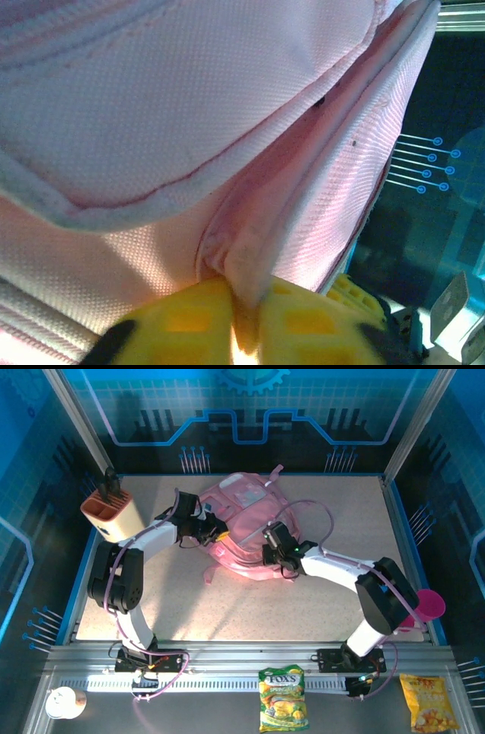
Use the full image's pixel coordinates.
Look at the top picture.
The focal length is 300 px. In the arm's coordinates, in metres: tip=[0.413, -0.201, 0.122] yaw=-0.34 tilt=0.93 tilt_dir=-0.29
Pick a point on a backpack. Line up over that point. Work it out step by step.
Backpack: at (228, 113)
Where the gripper would land: (208, 269)
Gap right in the image ≈ 0.013 m
Gap up in the image ≈ 0.051 m
Image right, in the arm's axes = (cos(yaw), sin(yaw)) = (cos(-0.34), sin(-0.34)) = (0.943, -0.333)
Image up, in the arm's axes = (-sin(yaw), cos(yaw)) = (0.333, 0.943)
Move = gap right · image right + gap up · image up = 0.013 · (0.943, -0.333) + 0.051 · (0.333, 0.943) = (0.029, 0.044) m
New position = tip + move = (0.413, -0.201) + (0.029, 0.044) = (0.442, -0.157) m
Distance to move = √(0.029² + 0.044²) = 0.053 m
Lined up before the move (within 0.02 m)? 0.053 ≥ 0.02, so no
